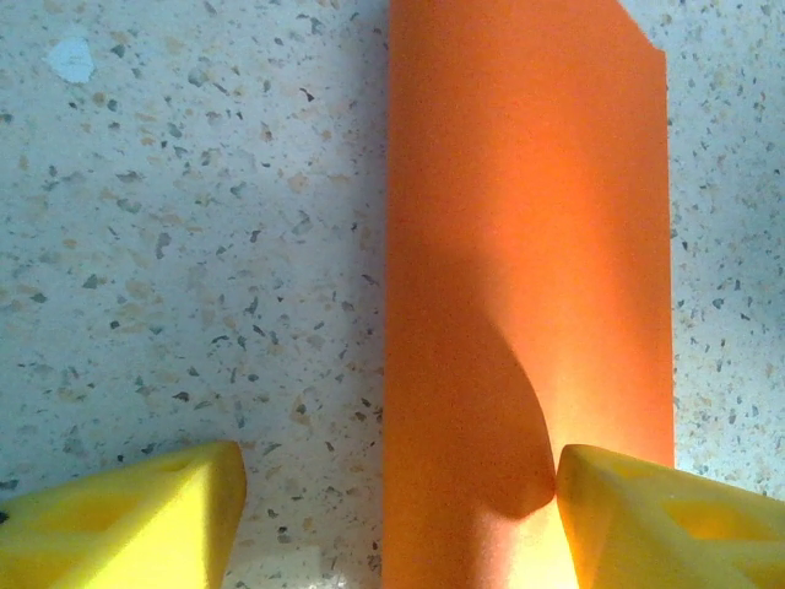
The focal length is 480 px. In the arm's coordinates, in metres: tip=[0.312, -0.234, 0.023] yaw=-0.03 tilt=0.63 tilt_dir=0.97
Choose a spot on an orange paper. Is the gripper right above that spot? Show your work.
Orange paper: at (530, 254)
Going straight down, the gripper lands at: (398, 468)
Gap right in the picture ≈ 0.025 m
Gap up in the picture ≈ 0.042 m
Picture right, in the arm's axes = (cos(yaw), sin(yaw)) = (cos(-0.03), sin(-0.03)) = (1.000, -0.030)
Picture up, in the arm's axes = (-sin(yaw), cos(yaw)) = (0.030, 1.000)
Move = gap right · picture right + gap up · picture up = 0.025 · (1.000, -0.030) + 0.042 · (0.030, 1.000) = (0.026, 0.041) m
New position = tip + move = (0.312, -0.234) + (0.026, 0.041) = (0.338, -0.193) m
Length of the move = √(0.026² + 0.041²) = 0.049 m
Lined up (within 0.02 m)? 0.049 ≥ 0.02, so no
